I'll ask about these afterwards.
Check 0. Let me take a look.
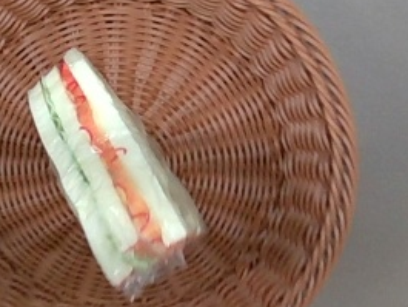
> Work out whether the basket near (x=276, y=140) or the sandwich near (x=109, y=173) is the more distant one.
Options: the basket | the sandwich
the basket
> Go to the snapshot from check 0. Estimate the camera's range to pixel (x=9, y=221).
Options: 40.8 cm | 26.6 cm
40.8 cm
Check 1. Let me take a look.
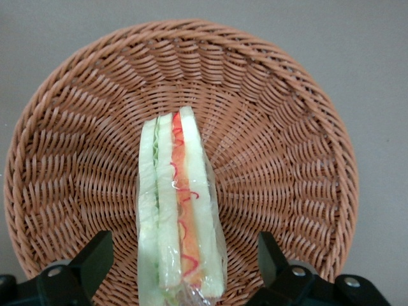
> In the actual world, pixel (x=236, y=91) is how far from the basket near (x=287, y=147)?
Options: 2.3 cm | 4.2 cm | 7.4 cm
7.4 cm
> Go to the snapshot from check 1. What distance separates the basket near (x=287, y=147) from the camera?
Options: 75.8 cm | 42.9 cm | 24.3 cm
24.3 cm
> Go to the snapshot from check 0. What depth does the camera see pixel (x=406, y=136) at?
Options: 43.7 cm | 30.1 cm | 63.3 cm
43.7 cm
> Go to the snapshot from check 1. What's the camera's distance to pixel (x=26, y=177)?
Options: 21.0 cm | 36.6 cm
21.0 cm
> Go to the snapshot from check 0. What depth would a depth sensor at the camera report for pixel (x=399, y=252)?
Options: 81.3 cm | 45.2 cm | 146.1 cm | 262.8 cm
45.2 cm
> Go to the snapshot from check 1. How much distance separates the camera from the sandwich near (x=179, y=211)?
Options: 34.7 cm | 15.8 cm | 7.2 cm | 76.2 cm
15.8 cm
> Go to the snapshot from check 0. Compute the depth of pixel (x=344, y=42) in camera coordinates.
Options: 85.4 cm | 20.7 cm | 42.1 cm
42.1 cm
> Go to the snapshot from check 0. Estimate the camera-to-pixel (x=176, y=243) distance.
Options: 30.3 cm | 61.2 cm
30.3 cm
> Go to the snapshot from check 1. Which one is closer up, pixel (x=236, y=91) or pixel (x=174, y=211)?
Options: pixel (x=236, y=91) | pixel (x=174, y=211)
pixel (x=174, y=211)
